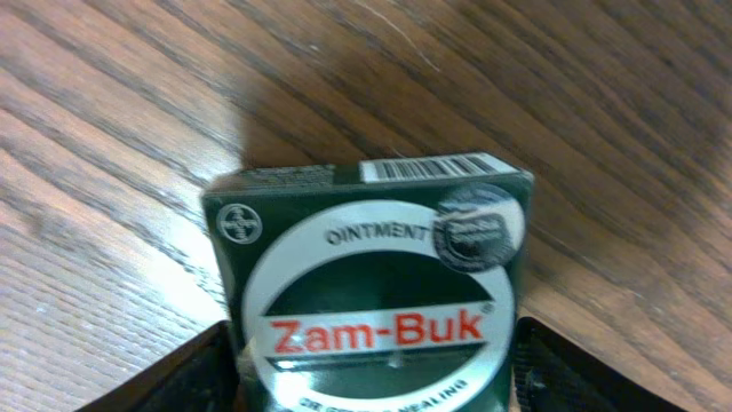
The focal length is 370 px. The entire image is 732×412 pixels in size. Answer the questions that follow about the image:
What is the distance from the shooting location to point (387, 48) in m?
0.085

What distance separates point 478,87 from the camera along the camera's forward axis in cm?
8.8

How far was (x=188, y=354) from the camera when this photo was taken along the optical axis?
7.3 centimetres

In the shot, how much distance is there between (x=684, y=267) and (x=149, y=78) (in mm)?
150

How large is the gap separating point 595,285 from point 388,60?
8.5 centimetres

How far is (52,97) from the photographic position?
0.087 meters

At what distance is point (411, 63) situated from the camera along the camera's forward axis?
86 millimetres

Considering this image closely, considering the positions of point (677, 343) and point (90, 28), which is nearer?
point (90, 28)

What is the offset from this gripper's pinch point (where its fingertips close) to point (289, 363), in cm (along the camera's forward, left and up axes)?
(-2.0, 1.5, 0.2)

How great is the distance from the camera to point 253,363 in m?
0.076

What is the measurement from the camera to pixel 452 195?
68 millimetres

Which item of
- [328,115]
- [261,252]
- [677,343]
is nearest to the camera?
[261,252]

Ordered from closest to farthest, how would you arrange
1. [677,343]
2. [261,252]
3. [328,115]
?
[261,252] → [328,115] → [677,343]

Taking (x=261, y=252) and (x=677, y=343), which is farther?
(x=677, y=343)

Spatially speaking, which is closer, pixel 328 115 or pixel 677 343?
pixel 328 115

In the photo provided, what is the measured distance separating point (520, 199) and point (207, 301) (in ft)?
0.285

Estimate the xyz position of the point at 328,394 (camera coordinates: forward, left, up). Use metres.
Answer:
(0.078, 0.008, -0.040)

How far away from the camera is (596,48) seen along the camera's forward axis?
0.086m

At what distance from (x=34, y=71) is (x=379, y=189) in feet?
0.281

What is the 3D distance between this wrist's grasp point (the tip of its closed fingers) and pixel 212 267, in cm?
4.5

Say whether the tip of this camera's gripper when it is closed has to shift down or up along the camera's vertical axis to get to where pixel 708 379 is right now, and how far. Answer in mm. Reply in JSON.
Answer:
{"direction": "down", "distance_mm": 21}

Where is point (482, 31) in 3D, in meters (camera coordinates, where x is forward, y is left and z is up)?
(0.084, -0.026, 0.040)

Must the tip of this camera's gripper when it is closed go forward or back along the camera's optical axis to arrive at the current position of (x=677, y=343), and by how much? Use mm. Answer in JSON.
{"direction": "forward", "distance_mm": 18}

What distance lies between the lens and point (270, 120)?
0.089 meters

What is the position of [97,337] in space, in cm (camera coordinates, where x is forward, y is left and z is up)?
(10.8, 7.9, -3.8)

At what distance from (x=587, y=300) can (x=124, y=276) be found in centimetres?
13.2
